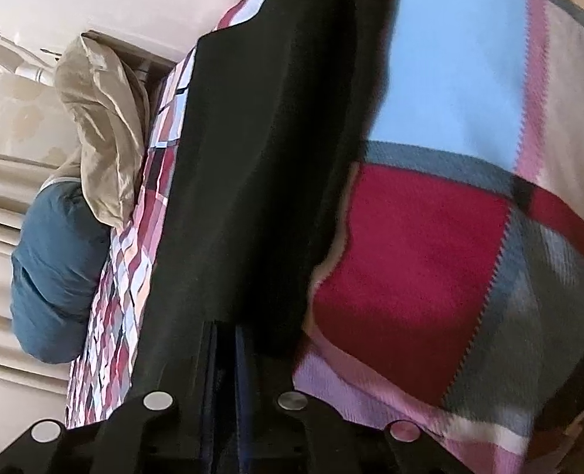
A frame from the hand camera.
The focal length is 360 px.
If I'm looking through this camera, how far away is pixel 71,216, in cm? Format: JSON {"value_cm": 80.8}
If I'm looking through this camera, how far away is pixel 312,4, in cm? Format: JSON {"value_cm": 12.6}
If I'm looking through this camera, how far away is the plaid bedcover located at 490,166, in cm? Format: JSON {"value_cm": 8.7}
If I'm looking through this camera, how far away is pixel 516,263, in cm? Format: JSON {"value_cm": 7.9}
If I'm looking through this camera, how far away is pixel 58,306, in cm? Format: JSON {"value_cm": 85.6}
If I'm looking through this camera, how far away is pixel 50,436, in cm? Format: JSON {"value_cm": 5.5}
